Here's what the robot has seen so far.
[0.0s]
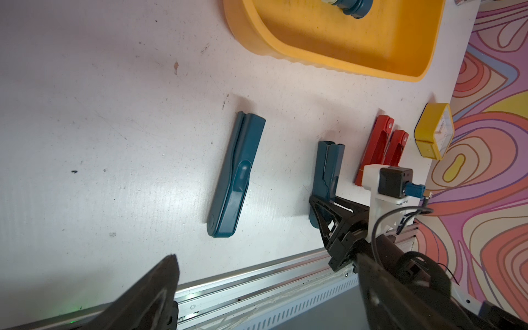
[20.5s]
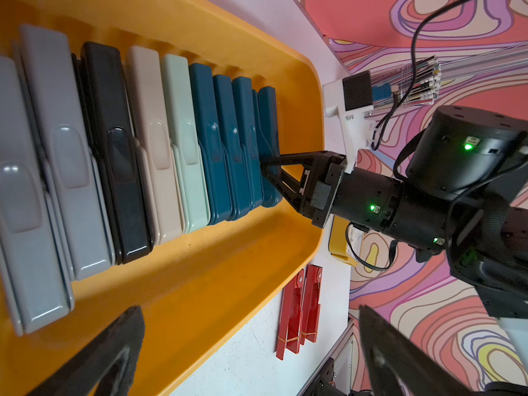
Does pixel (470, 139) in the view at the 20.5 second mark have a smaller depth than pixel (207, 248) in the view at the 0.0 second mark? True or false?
true
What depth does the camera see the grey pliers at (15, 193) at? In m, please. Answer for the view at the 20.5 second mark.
0.105
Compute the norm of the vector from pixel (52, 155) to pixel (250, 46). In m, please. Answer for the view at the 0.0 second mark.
0.193
